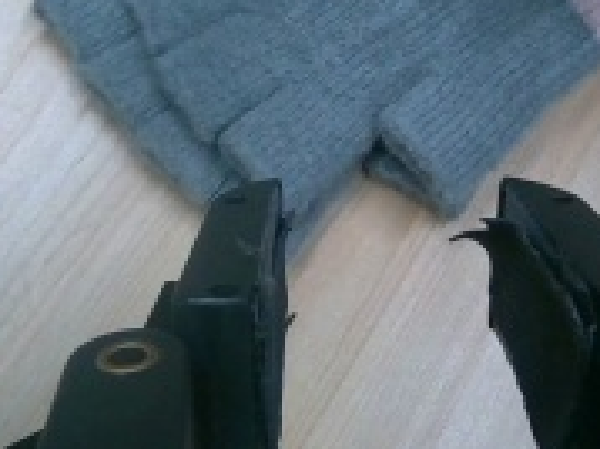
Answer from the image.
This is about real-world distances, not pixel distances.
The direct distance between the point at 145,196 and the point at 8,350 works out to five centimetres.
The depth of the point at 306,266 is eighteen centimetres.
The distance separating the point at 310,443 and the point at 45,219 is roughly eight centimetres.
